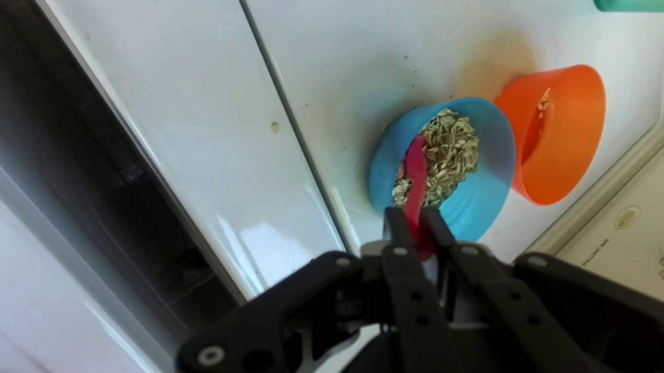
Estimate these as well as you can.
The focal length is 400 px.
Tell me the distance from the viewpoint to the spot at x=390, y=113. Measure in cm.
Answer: Approximately 29.3 centimetres.
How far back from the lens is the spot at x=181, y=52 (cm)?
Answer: Somewhere near 21.1 centimetres.
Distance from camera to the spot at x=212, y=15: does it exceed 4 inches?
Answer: Yes.
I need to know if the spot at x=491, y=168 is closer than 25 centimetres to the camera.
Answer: No.
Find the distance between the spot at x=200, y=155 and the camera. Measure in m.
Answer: It's about 0.231 metres away.
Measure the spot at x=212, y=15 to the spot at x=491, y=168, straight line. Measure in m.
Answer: Just about 0.229 metres.
